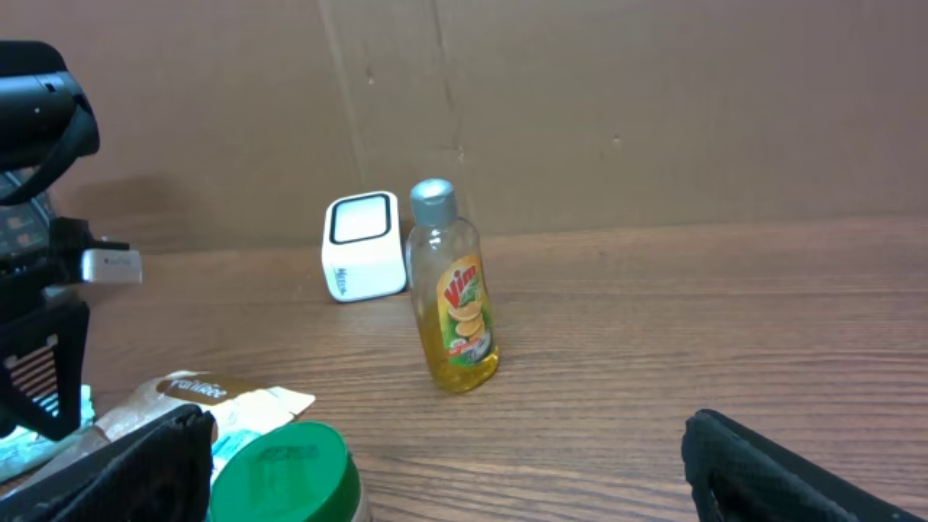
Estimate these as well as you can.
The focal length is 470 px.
20 millimetres of clearance, enough for the yellow bottle located at column 453, row 309? Return a boolean.

false

The yellow bottle located at column 453, row 309 is how far from the camera in millimeters? No need to be exact. Spell it out.

three hundred forty-two millimetres

